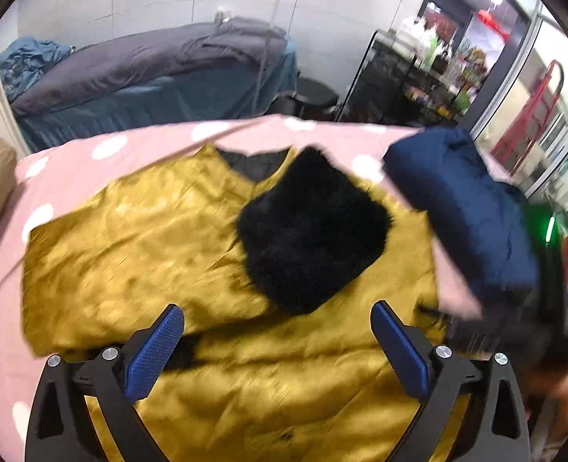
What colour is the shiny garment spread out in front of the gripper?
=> Gold
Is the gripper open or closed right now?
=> Wide open
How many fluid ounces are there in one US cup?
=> 8 fluid ounces
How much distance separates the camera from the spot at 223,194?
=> About 275 millimeters.
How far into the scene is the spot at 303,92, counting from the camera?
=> About 1071 millimeters.
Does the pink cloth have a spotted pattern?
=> Yes, it has pale round spots on it.
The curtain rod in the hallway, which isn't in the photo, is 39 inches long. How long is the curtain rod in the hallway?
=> The curtain rod in the hallway is 39 inches long.
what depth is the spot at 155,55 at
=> About 591 millimeters.
